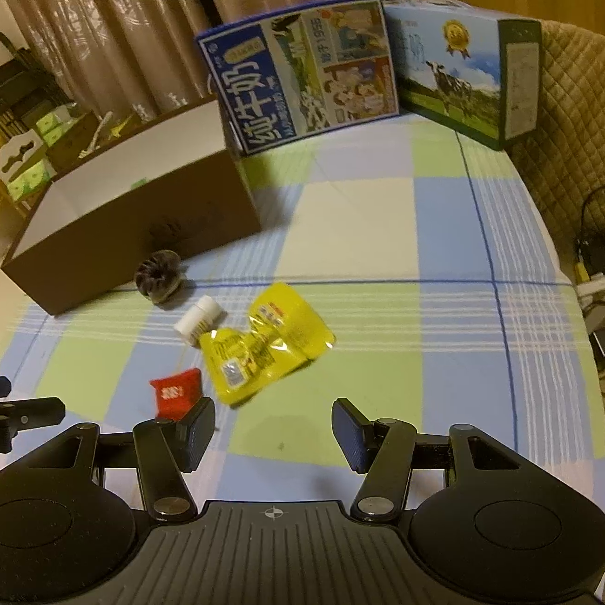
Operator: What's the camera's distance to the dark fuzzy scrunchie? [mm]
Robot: ~390 millimeters
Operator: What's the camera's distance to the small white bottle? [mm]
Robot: ~331 millimeters
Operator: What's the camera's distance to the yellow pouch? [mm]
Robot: ~299 millimeters
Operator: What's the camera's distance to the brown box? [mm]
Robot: ~359 millimeters
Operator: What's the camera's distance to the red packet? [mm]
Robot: ~286 millimeters
